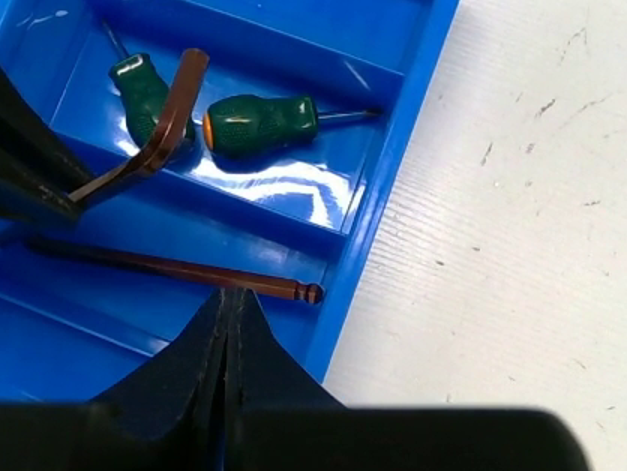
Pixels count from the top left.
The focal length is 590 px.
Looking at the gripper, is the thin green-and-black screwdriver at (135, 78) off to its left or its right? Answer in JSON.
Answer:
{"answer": "left"}
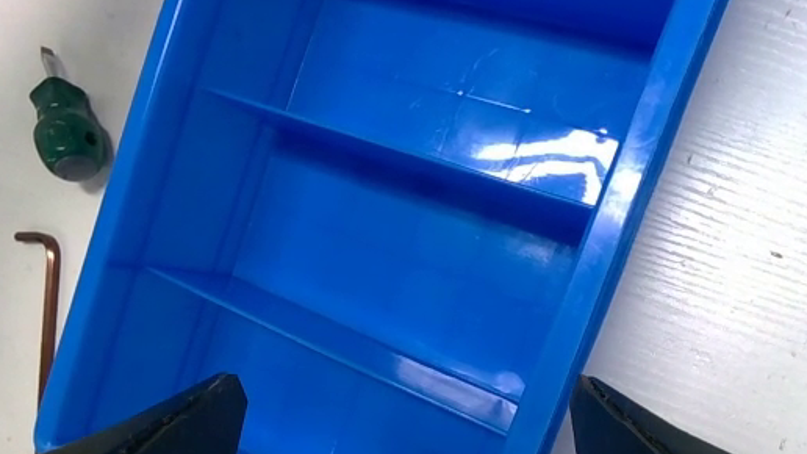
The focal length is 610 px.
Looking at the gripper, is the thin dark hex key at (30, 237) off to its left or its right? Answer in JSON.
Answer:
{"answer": "left"}
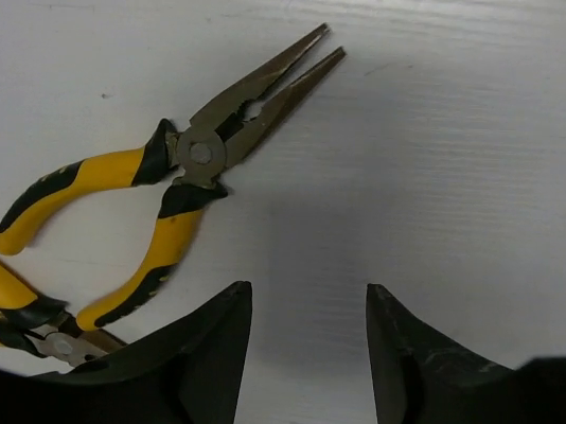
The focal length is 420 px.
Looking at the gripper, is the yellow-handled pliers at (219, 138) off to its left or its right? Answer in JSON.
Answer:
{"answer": "left"}
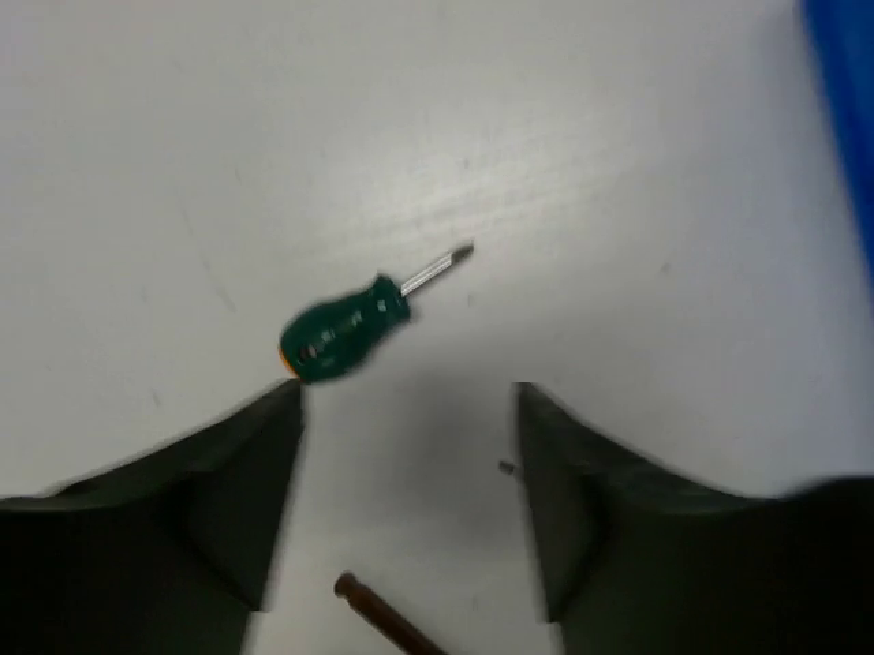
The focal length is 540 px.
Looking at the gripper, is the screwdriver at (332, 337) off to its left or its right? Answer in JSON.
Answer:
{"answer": "left"}
